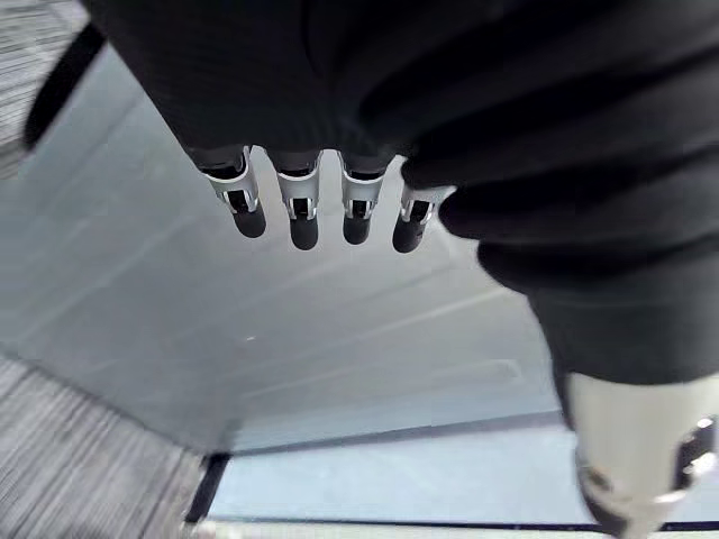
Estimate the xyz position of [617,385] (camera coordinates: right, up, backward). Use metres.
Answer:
(0.066, -0.028, -0.090)

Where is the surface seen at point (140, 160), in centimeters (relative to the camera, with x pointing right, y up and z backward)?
(-13.4, 7.2, -20.1)

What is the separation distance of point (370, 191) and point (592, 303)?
0.294 feet

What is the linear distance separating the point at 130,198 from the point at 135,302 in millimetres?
125

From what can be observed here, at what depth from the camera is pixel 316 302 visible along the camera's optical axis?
282mm

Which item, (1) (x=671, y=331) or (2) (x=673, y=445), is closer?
(1) (x=671, y=331)

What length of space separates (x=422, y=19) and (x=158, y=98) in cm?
5.2

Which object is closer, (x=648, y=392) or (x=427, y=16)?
(x=427, y=16)

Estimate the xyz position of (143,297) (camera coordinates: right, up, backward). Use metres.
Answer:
(-0.198, -0.014, -0.300)

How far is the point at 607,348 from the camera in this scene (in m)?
0.081

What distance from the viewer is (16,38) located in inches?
7.11

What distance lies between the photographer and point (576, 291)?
2.66 inches

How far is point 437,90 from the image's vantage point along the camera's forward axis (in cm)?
5.0

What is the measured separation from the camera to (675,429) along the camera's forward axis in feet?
0.315

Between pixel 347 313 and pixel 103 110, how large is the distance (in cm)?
20.4

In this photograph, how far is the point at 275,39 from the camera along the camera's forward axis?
0.158 ft

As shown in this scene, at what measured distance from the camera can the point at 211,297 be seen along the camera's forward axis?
290 millimetres

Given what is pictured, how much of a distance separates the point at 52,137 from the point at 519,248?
10.33 inches

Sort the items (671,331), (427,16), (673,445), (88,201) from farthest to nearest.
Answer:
1. (88,201)
2. (673,445)
3. (671,331)
4. (427,16)

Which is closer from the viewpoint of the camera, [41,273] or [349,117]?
[349,117]

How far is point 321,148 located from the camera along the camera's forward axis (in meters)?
0.073

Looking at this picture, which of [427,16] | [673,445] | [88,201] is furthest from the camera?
[88,201]

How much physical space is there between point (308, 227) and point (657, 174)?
0.437 ft
